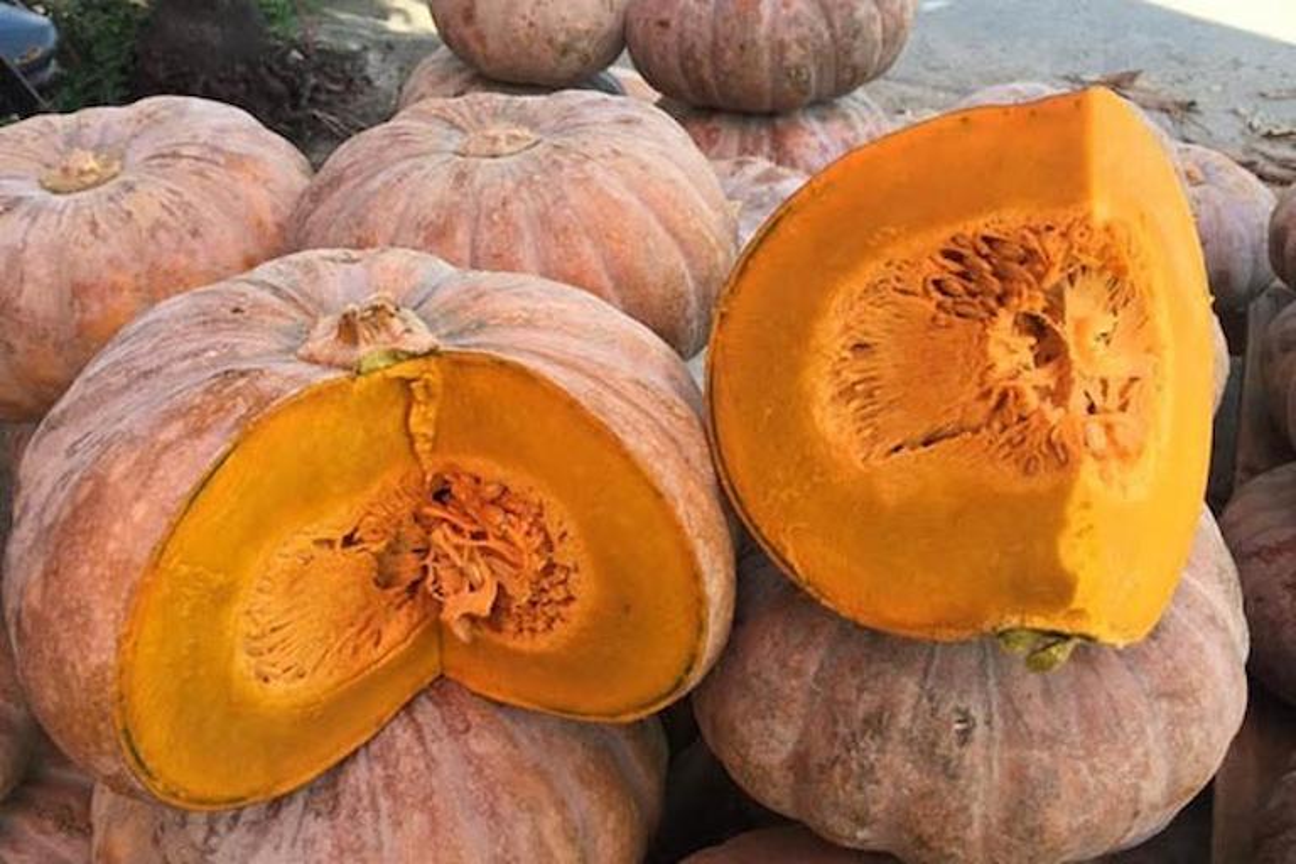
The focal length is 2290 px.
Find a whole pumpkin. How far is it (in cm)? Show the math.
Position in the image: (539, 199)
Opposite edges: (326, 166), (734, 233)
Span in pixels = sqrt((734 - 326)**2 + (233 - 166)**2) = 413 px
Real span ~ 27.3 cm
Depth = focal length * real span / span in pixels = 2290 * 27.3 / 413 = 151.4 cm
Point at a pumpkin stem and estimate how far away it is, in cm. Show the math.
Position in the image: (368, 338)
Opposite edges: (297, 350), (427, 329)
Span in pixels = sqrt((427 - 297)**2 + (350 - 329)**2) = 132 px
Real span ~ 6.7 cm
Depth = focal length * real span / span in pixels = 2290 * 6.7 / 132 = 116.2 cm
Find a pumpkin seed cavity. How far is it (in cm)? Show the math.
Position in the image: (994, 353)
Opposite edges: (815, 377), (1150, 340)
Span in pixels = sqrt((1150 - 815)**2 + (377 - 340)**2) = 337 px
Real span ~ 17.1 cm
Depth = focal length * real span / span in pixels = 2290 * 17.1 / 337 = 116.2 cm
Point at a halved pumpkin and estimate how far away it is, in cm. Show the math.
Position in the image: (977, 378)
Opposite edges: (917, 637), (1038, 105)
Span in pixels = sqrt((1038 - 917)**2 + (637 - 105)**2) = 546 px
Real span ~ 27.6 cm
Depth = focal length * real span / span in pixels = 2290 * 27.6 / 546 = 115.8 cm
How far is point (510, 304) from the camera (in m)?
1.27
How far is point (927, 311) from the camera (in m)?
1.18
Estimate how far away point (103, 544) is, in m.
1.14
